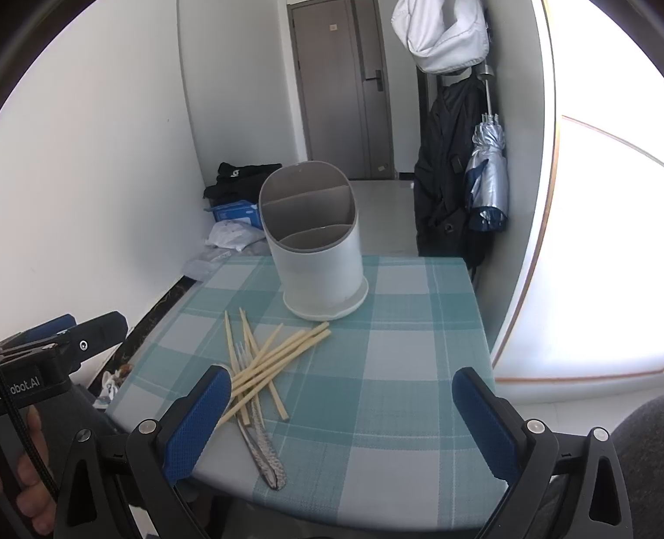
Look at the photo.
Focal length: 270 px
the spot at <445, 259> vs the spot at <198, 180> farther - the spot at <198, 180>
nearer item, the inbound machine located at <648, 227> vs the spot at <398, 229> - not in this picture
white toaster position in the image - no white toaster visible
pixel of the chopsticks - <271, 363>
